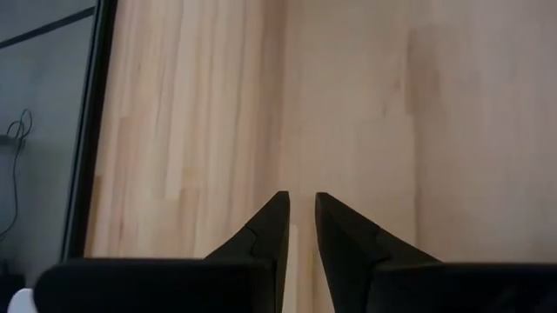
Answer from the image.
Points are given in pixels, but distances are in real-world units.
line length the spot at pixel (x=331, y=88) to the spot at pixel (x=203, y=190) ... 6.5 in
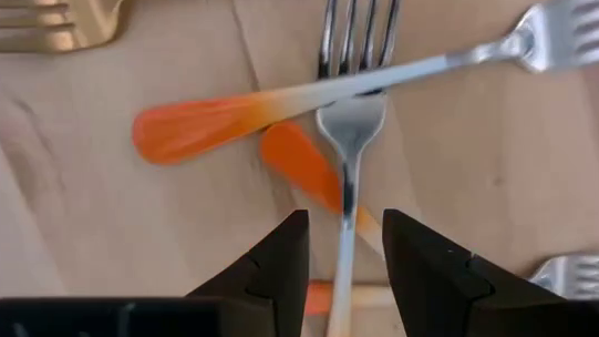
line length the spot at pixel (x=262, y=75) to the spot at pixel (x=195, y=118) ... 1.1 in
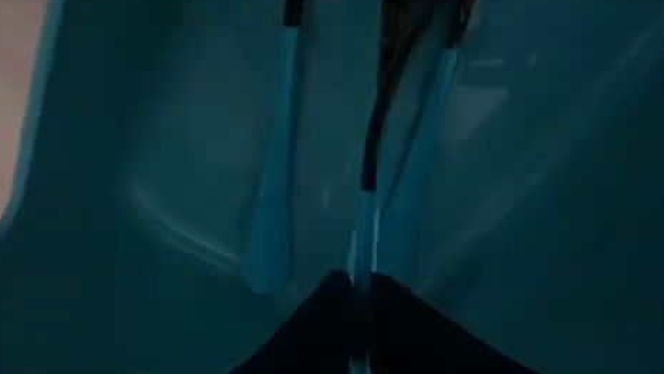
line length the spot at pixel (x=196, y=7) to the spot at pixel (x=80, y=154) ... 2.1 in
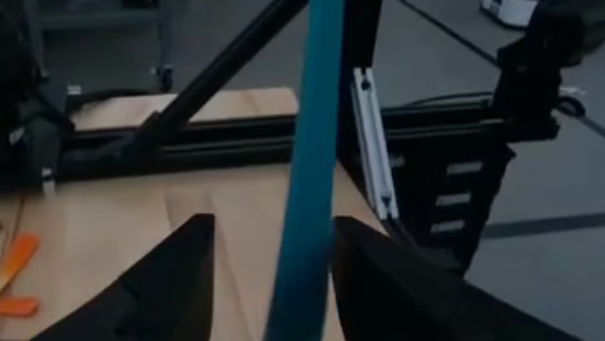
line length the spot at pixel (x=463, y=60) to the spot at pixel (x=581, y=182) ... 47.8 in
